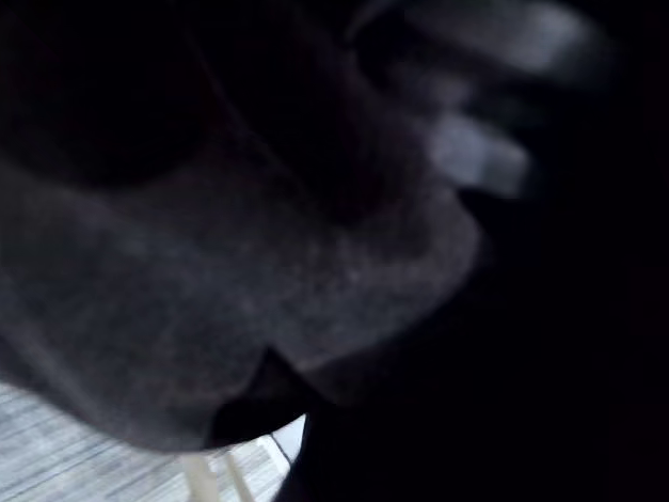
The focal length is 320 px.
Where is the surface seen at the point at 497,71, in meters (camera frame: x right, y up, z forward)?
(0.030, 0.033, 0.060)

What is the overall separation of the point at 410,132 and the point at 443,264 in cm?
2.7

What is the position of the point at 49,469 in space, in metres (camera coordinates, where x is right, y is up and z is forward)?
(-0.500, -0.384, 0.566)

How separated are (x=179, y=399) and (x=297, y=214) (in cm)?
3.8

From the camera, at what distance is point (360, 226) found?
0.209ft

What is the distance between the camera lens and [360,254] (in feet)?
0.207

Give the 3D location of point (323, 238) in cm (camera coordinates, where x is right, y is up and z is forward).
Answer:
(-0.2, 0.2, 6.3)

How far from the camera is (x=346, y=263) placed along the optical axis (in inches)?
2.47

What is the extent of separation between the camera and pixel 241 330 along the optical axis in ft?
0.195

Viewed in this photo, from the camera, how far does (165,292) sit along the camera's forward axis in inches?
2.26

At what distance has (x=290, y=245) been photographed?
63 millimetres

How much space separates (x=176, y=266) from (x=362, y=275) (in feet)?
0.111

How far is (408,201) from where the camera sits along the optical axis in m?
0.065

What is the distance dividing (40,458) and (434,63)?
0.818 metres

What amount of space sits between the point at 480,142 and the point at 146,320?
0.071 meters

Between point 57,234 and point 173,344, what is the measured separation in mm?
24

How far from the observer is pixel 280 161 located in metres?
0.062

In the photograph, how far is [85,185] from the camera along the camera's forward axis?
0.052m
